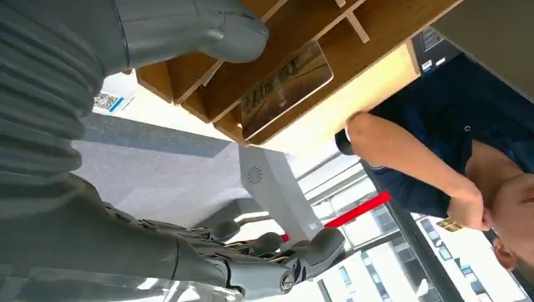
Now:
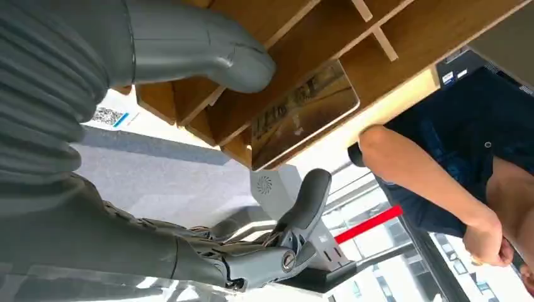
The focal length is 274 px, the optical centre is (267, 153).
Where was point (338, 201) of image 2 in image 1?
[327, 191]
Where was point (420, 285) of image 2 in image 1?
[407, 271]
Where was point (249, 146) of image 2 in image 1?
[239, 124]
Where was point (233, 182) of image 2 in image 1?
[224, 175]
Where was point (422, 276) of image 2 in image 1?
[410, 263]
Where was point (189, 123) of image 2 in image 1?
[184, 100]
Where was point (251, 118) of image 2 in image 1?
[241, 96]
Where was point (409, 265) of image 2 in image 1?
[397, 252]
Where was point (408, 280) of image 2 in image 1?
[396, 267]
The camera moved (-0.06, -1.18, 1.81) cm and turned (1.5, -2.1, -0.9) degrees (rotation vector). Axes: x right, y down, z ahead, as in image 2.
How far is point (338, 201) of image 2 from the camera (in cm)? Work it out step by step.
Match in image 1: (327, 191)
Lens distortion: small
Without the rotation = (327, 191) rotated by (-1.5, 2.1, 0.9) degrees = (337, 200)
Disparity in x = 337 - 338 = -1 px, too small to triangulate
Depth by eye ≈ 347.3 cm
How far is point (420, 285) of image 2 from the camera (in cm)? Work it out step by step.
Match in image 1: (407, 271)
Lens distortion: small
Without the rotation = (407, 271) rotated by (-1.5, 2.1, 0.9) degrees = (420, 284)
Disparity in y = 284 - 285 = -1 px, too small to triangulate
Depth by eye ≈ 291.3 cm
